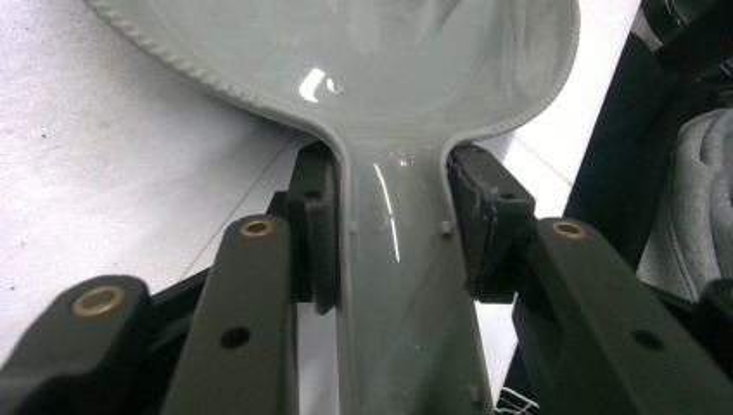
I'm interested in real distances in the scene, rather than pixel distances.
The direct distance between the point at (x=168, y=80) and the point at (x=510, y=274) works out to 11.1 cm.
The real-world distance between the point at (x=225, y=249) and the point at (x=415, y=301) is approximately 4.3 cm.
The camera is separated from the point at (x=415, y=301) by 8.6 cm.
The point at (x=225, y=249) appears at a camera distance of 7.1 cm.
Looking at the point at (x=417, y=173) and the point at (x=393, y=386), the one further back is the point at (x=417, y=173).
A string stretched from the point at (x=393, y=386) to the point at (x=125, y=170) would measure 8.9 cm.
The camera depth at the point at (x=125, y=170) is 10.2 cm.
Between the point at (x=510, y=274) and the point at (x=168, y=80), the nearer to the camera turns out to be the point at (x=510, y=274).
